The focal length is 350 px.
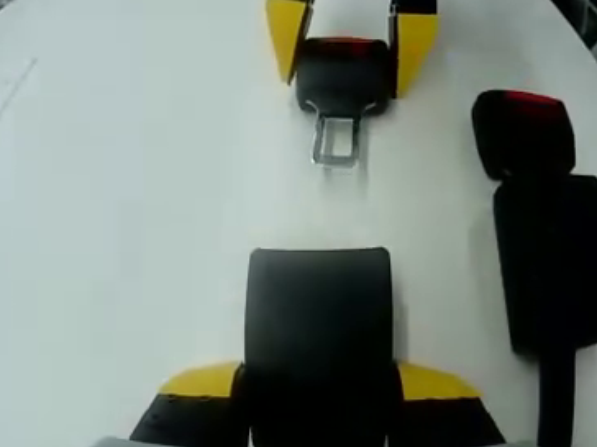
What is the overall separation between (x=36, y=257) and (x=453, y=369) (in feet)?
0.76

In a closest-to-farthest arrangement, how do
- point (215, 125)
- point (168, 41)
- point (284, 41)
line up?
point (284, 41), point (215, 125), point (168, 41)

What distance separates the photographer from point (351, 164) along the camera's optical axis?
170 mm

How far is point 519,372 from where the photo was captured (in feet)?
0.39

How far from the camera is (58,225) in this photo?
6.97 inches

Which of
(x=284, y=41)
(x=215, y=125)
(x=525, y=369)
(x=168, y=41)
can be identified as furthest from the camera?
(x=168, y=41)

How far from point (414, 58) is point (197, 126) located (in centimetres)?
12.8

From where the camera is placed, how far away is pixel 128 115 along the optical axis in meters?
0.21

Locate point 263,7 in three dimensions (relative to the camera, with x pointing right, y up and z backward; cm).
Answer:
(-3.1, 17.6, -24.3)

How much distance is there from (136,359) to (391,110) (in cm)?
18.5

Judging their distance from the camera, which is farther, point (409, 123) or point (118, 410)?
point (409, 123)

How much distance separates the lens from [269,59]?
0.21 m

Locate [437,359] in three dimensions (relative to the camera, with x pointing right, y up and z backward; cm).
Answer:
(5.6, -5.7, -12.8)

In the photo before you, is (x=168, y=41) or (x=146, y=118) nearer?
(x=146, y=118)

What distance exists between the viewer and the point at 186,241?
16.3 cm

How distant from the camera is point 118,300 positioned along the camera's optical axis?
0.504 feet

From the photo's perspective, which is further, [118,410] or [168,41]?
[168,41]

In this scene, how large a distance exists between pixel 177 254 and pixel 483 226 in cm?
14.7

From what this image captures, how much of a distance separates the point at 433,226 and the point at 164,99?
0.600 ft

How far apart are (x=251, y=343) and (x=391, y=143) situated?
0.405ft

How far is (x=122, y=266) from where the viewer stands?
0.16 m

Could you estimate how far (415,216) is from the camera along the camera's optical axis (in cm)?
15.5

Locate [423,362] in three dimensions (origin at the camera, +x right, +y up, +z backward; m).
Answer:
(0.051, -0.058, -0.128)
